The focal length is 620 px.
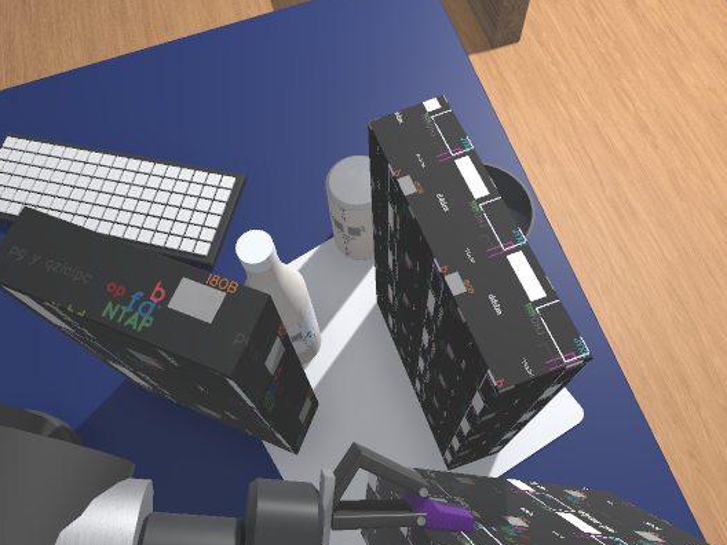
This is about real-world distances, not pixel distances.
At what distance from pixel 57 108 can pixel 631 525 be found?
2.785 feet

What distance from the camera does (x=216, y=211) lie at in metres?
0.753

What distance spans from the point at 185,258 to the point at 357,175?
0.241 meters

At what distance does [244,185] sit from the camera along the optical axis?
2.568 ft

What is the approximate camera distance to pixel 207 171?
0.782m

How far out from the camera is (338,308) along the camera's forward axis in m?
0.710

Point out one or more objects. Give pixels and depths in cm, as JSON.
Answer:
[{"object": "box", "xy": [161, 324], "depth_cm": 38.3}, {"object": "can", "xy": [351, 207], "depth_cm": 62.6}, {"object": "keyboard", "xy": [112, 196], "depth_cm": 77.3}, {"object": "bottle", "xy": [281, 291], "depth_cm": 53.4}]

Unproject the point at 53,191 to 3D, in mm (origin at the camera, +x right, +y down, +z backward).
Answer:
(-403, -105, -776)

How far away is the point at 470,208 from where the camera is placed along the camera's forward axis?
390 mm

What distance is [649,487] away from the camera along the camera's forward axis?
624 millimetres

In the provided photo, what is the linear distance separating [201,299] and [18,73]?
1.879m

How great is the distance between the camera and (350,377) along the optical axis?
67.5 cm

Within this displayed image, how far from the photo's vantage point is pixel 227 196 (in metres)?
0.762

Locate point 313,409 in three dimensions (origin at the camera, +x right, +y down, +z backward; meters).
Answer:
(-0.053, 0.142, -0.642)

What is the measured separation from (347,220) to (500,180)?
0.209 metres
